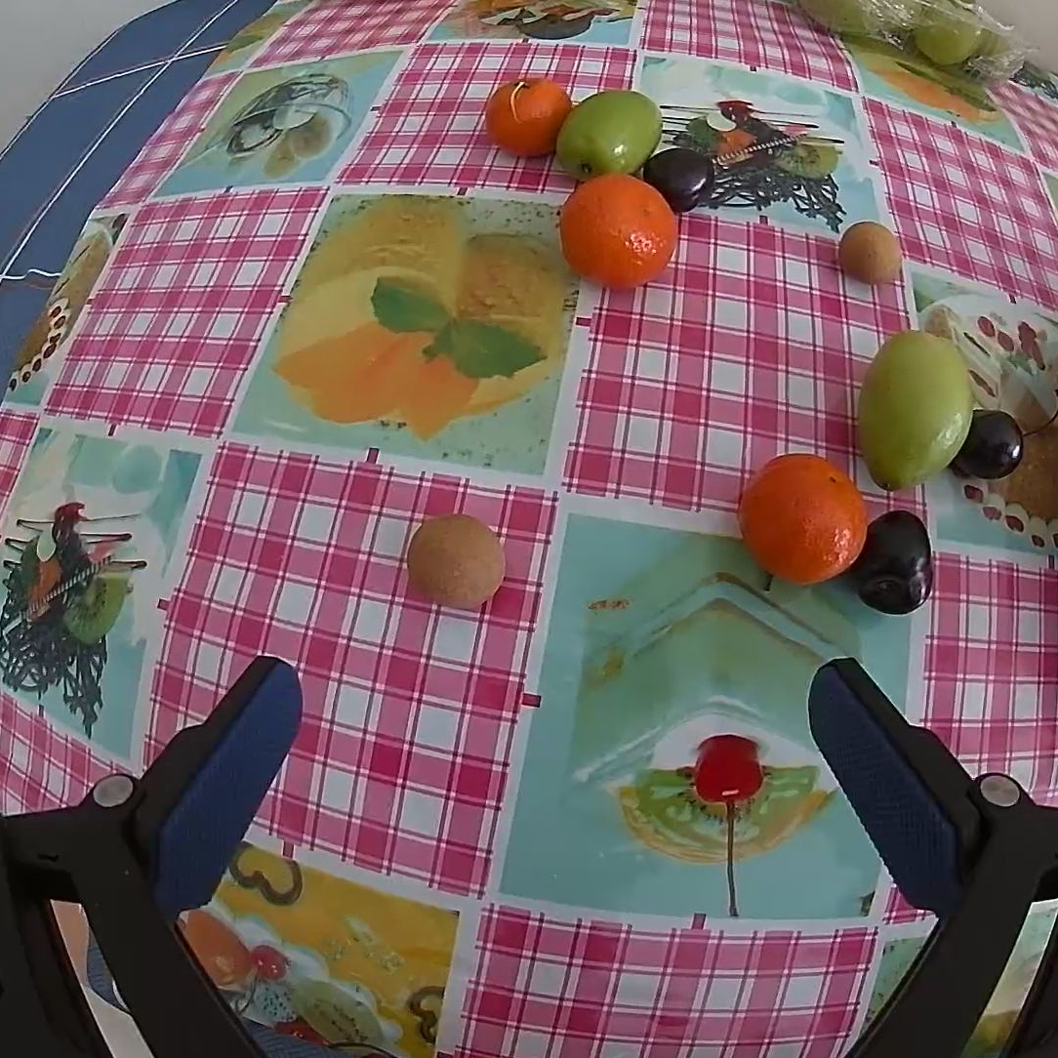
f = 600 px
Prompt: If we keep only the pixel columns to the right of the small brown fruit at pixel (455, 558)'s center, is the green fruit at pixel (915, 395)'s center kept? Answer in JSON.
Response: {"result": "yes"}

Prompt: From the camera's view, a person staring at the green fruit at pixel (915, 395) hears 'look at the small brown fruit at pixel (455, 558)'. Which way do they turn, right or left? Answer in JSON.
Response: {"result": "left"}

